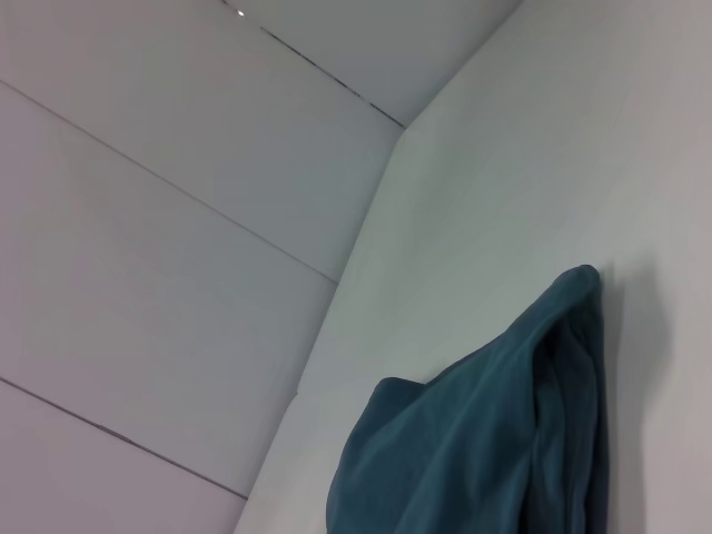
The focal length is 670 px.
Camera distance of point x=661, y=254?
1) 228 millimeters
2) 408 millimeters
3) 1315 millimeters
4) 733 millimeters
2
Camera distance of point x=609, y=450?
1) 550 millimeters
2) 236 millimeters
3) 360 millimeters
3
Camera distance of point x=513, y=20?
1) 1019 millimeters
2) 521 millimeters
1
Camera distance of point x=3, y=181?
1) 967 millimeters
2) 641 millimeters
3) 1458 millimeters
1
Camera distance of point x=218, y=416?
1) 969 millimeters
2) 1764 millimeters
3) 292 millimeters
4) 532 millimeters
1
